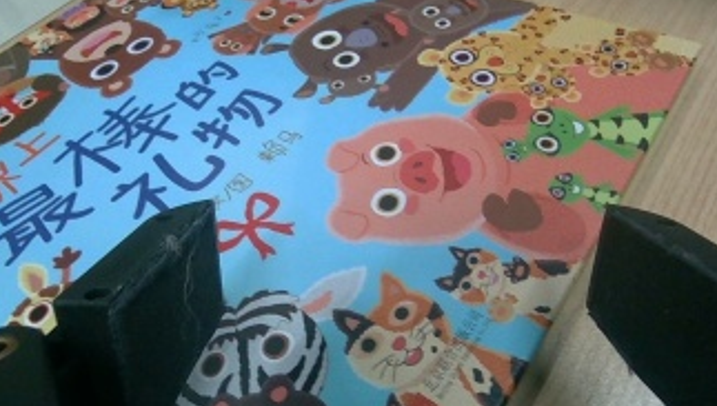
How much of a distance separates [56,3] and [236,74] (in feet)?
0.521

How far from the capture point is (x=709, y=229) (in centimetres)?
12.7

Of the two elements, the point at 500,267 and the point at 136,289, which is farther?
the point at 500,267

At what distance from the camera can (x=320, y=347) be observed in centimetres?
11.7

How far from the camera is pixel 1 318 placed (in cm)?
13.4

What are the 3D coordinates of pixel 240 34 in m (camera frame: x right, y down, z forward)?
(-0.049, -0.070, 0.202)

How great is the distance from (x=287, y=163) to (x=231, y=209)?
0.023 m

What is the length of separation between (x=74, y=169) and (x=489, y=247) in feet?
0.462

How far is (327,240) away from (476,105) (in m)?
0.068

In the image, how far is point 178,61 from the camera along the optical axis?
197 mm

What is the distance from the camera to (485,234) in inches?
5.14

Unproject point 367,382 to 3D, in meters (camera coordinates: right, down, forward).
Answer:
(0.002, 0.042, 0.111)

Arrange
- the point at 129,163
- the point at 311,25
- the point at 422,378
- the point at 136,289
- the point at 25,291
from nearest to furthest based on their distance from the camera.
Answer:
the point at 136,289 < the point at 422,378 < the point at 25,291 < the point at 129,163 < the point at 311,25

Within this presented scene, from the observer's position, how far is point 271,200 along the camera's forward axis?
145mm

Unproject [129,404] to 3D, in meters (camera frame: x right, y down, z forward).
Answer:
(-0.031, 0.027, 0.064)

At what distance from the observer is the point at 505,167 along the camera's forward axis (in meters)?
0.143

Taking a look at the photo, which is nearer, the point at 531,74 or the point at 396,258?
the point at 396,258

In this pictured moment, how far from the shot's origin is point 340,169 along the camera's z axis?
0.149 meters

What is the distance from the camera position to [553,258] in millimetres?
125

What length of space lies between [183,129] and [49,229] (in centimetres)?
5.3

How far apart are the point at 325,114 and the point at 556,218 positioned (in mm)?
81

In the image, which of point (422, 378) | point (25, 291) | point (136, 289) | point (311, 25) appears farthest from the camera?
point (311, 25)

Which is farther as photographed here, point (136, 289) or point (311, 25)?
point (311, 25)
